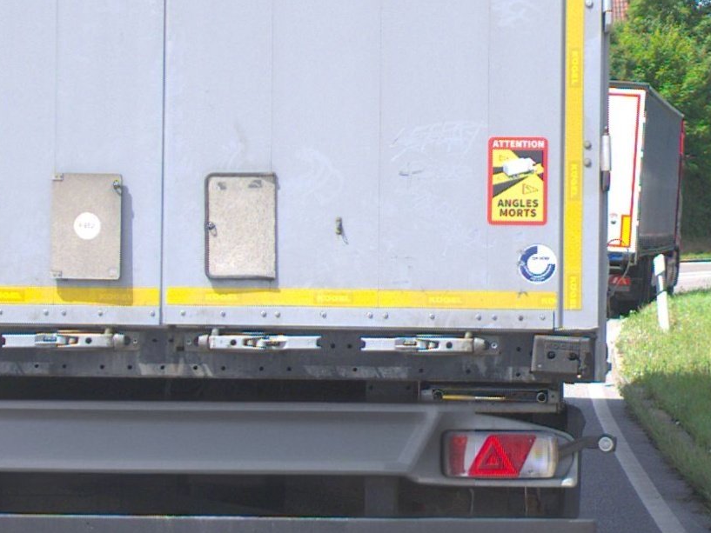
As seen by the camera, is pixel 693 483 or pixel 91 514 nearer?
pixel 91 514

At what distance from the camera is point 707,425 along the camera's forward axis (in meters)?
19.4

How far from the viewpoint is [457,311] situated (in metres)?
8.48

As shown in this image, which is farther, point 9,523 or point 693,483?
point 693,483

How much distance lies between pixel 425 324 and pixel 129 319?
85 centimetres

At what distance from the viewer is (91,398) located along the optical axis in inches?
435

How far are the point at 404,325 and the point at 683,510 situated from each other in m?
7.10

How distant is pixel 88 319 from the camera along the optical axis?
8.53 metres

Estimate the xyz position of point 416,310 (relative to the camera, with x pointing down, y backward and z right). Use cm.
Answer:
(13, -847, 17)

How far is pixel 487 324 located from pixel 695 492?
8.20 metres

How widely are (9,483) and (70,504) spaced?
1.19 ft

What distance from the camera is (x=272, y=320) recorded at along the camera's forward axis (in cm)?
851

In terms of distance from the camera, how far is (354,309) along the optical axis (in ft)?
27.9

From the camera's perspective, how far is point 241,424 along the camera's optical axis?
1412 cm

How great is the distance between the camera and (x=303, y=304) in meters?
8.49

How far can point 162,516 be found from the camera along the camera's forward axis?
9260mm

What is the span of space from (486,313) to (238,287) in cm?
79

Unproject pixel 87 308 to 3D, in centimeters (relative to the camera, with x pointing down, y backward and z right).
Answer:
(12, -854, -77)

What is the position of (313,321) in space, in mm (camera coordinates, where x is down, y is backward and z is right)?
(155, -8487, -119)

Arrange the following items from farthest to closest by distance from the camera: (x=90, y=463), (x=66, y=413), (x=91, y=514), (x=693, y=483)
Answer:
(x=693, y=483), (x=66, y=413), (x=91, y=514), (x=90, y=463)

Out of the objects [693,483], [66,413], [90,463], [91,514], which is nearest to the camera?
[90,463]

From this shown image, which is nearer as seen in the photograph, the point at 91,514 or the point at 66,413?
the point at 91,514

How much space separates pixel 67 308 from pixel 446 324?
1.09 metres
